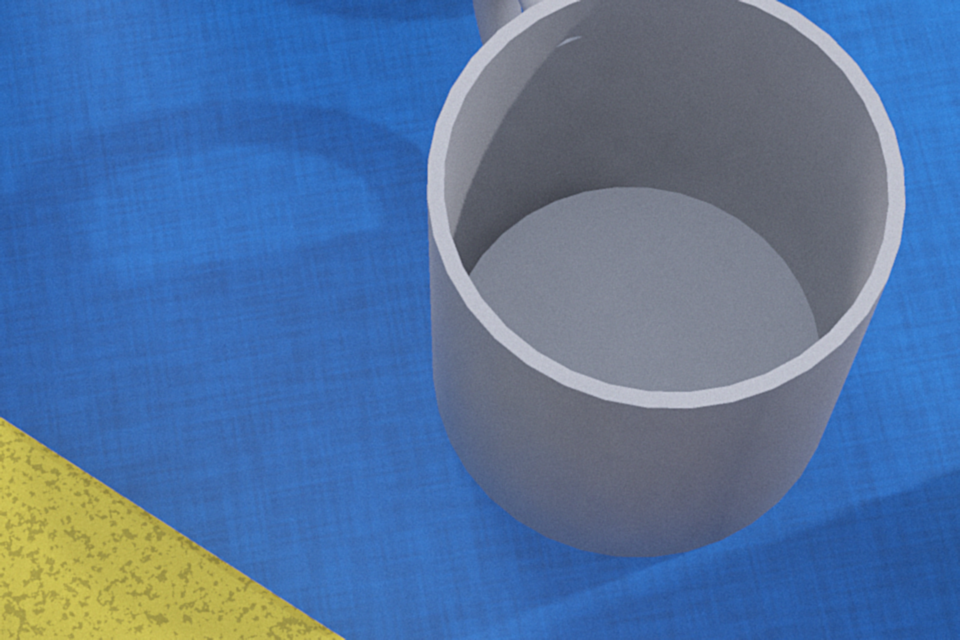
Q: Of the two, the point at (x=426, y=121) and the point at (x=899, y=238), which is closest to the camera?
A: the point at (x=899, y=238)
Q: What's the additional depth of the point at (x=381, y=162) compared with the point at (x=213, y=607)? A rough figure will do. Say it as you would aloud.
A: eight centimetres
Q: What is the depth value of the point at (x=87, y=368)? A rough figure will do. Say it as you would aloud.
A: fifty-four centimetres
